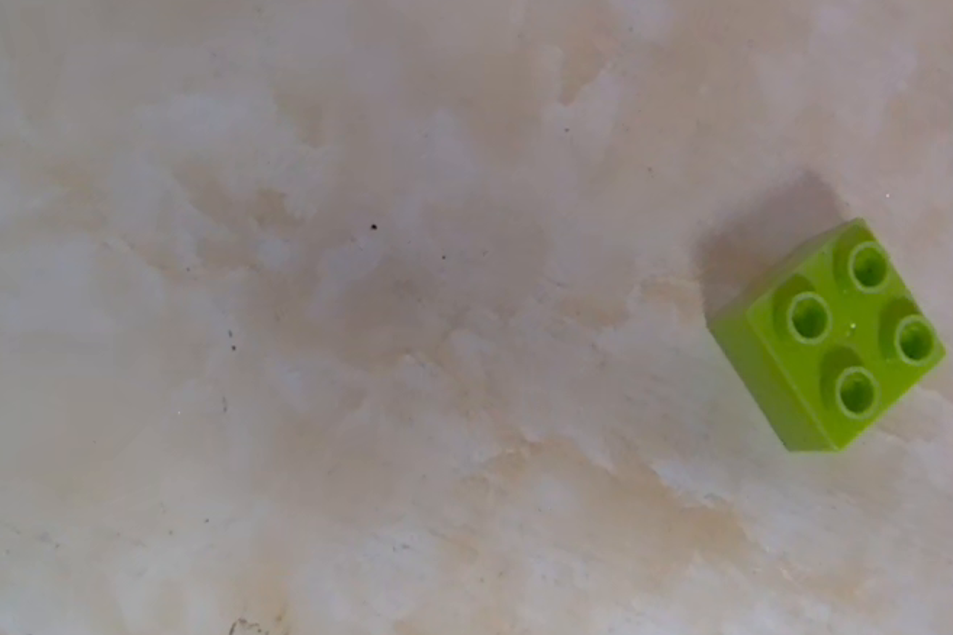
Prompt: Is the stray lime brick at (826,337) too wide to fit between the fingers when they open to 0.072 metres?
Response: No

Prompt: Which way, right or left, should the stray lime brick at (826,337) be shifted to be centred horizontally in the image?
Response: left

